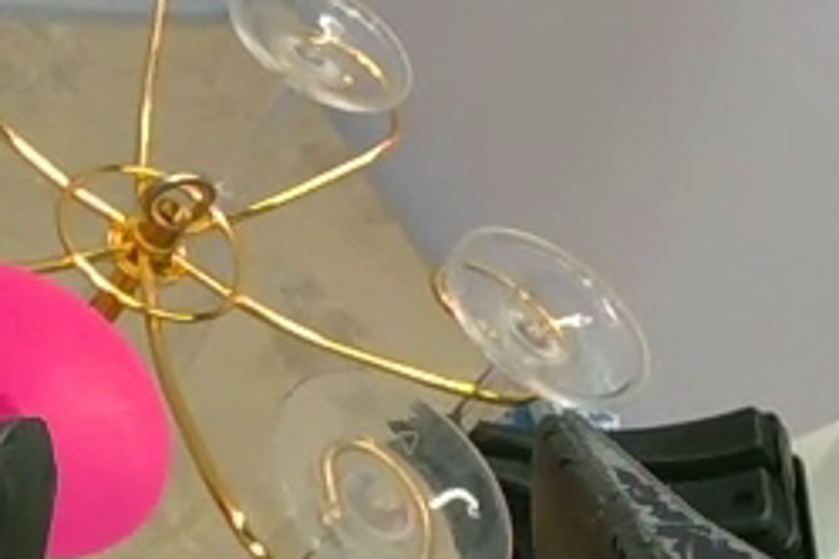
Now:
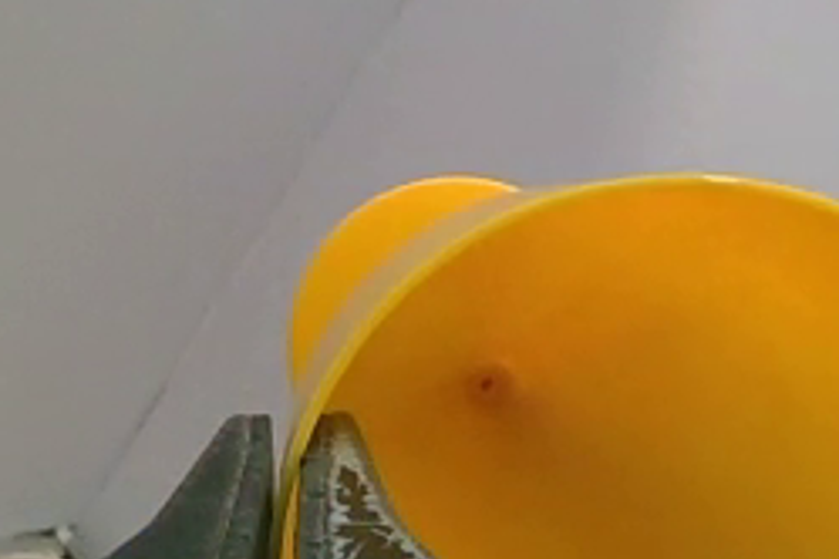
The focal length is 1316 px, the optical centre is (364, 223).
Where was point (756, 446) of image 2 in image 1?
out of view
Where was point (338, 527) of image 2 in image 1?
on the gripper
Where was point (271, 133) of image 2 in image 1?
out of view
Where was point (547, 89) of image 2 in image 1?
out of view
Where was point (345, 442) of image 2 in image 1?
on the gripper
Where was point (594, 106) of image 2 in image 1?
out of view
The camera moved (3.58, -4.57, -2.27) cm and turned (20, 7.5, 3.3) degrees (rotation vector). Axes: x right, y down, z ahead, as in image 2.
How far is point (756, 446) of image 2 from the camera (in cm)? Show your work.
In image 1: out of view, so can't triangulate
Depth by eye ~ 17.2 cm
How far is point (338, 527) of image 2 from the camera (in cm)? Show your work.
In image 1: it moves with the camera, so can't triangulate
Depth by eye ~ 10.6 cm
